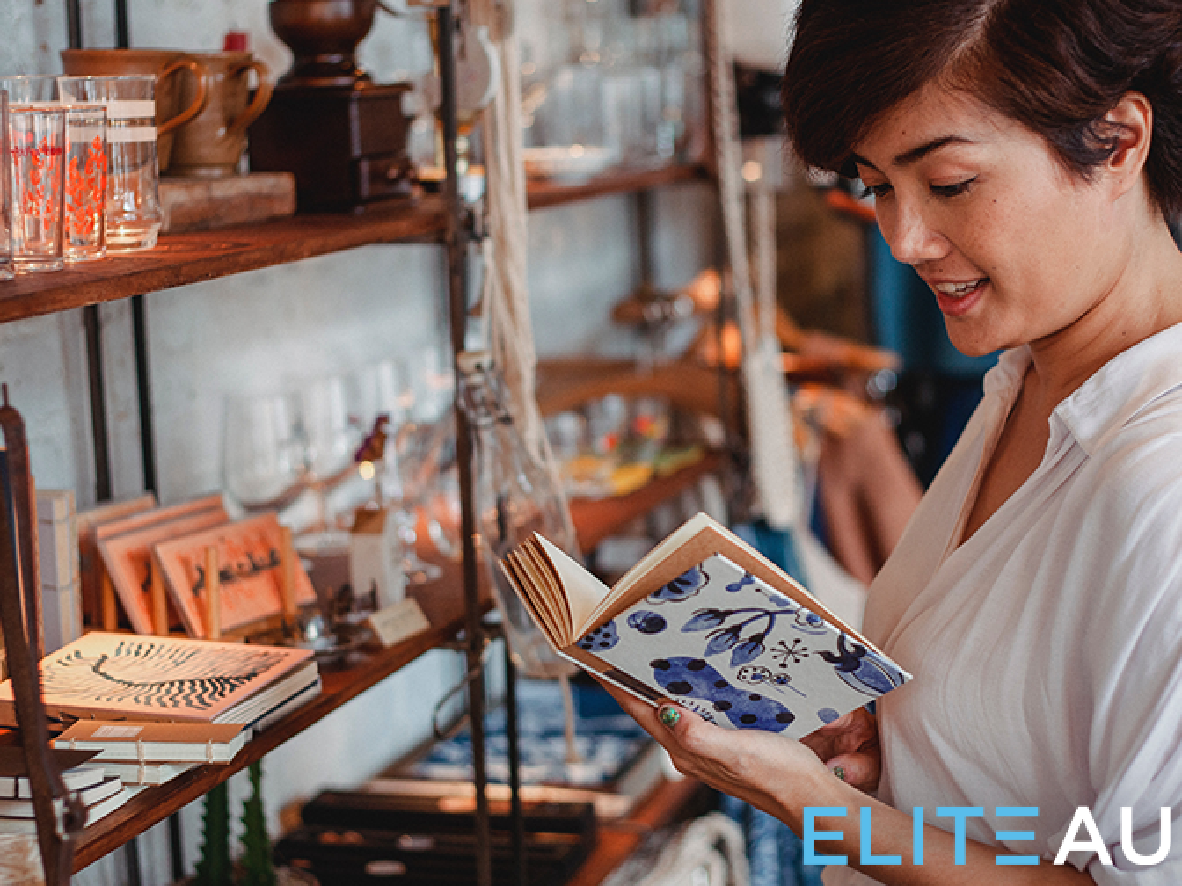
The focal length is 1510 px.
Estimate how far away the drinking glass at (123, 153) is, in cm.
129.5
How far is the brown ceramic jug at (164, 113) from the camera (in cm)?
148.7
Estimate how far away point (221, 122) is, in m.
1.55
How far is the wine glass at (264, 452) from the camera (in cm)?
181.2
